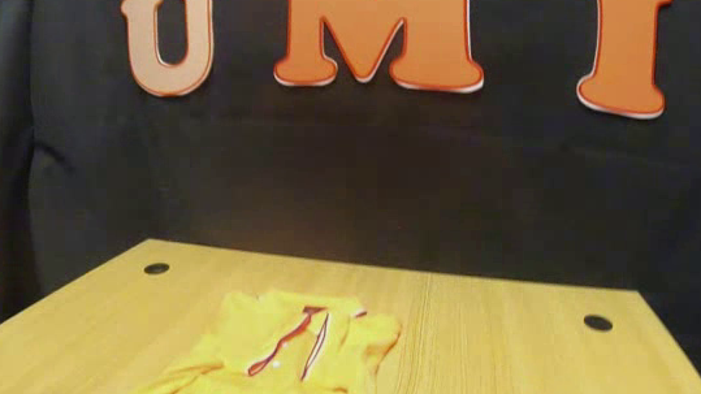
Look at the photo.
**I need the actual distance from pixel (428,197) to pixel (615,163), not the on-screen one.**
34 cm

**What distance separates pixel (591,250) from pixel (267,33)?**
74 cm

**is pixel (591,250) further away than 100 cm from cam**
Nope

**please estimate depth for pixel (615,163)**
61 cm

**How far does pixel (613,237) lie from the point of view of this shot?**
65 cm

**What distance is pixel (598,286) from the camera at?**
69 cm

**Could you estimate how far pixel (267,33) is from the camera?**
71 cm

